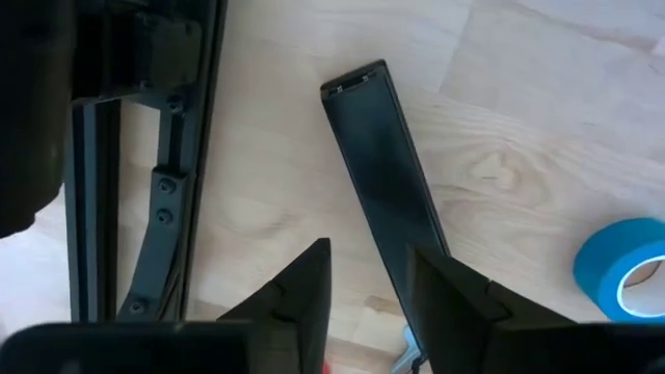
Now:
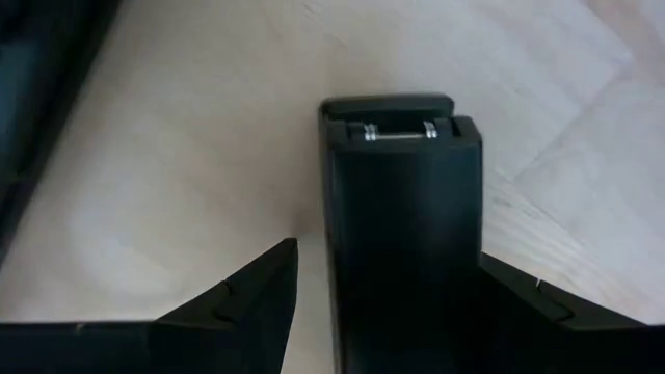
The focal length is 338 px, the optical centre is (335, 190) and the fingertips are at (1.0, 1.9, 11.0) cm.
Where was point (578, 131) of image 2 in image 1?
[464, 50]
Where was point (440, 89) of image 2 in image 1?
[375, 58]
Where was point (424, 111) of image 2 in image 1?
[367, 71]
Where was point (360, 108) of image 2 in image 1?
[335, 81]
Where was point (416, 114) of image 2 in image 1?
[361, 75]
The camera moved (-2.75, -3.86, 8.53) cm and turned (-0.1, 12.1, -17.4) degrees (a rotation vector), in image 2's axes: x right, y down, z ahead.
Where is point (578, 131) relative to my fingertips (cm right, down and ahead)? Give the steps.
Same point in image 1: (464, 50)
Lens distortion: small
Without the rotation = (464, 50) rotated by (0.1, -12.1, 17.4) degrees = (421, 90)
Parallax in x = 421 − 578 = -157 px
Pixels from centre = 421 − 335 = 86 px
Depth = (focal length × move right − pixels from centre × move ahead) / parallax = (338 × (-2.75) − 86 × 8.53) / (-157) = (-929.5 − 733.58) / (-157) = -1663.08 / (-157) = 10.6 cm
Right of the camera = (x − centre x) × depth / focal length = (578 − 335) × 10.6 / 338 = 7.6 cm
Down from the camera = (y − centre y) × depth / focal length = (131 − 190) × 10.6 / 338 = -1.9 cm
From the fingertips = (right, down, depth) − fingertips = (7.6, -1.9, 10.6) − (1.0, 1.9, 11.0) = (6.6, -3.8, -0.4) cm
Would closing now pinch that exact spot? no
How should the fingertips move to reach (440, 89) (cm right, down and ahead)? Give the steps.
Same point in image 1: (375, 58)
Lens distortion: small
Without the rotation = (375, 58) rotated by (0.1, -12.1, 17.4) degrees = (342, 66)
Parallax in x = 342 − 440 = -98 px
Pixels from centre = 342 − 335 = 7 px
Depth = (focal length × move right − pixels from centre × move ahead) / parallax = (338 × (-2.75) − 7 × 8.53) / (-98) = (-929.5 − 59.71) / (-98) = -989.21 / (-98) = 10.1 cm
Right of the camera = (x − centre x) × depth / focal length = (440 − 335) × 10.1 / 338 = 3.1 cm
Down from the camera = (y − centre y) × depth / focal length = (89 − 190) × 10.1 / 338 = -3.0 cm
From the fingertips = (right, down, depth) − fingertips = (3.1, -3.0, 10.1) − (1.0, 1.9, 11.0) = (2.1, -4.9, -0.9) cm
Would closing now pinch that exact spot? no
